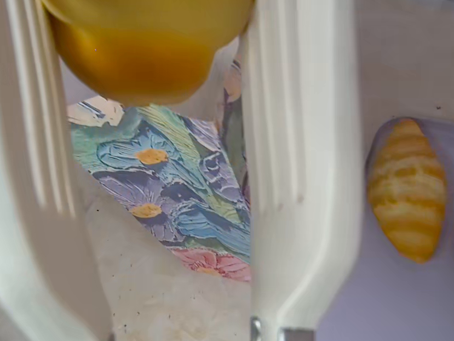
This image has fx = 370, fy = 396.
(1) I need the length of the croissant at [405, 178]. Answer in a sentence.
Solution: It comes to about 10.6 centimetres.
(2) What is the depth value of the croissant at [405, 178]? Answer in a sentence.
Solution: The camera is 34.5 centimetres from the croissant at [405, 178].
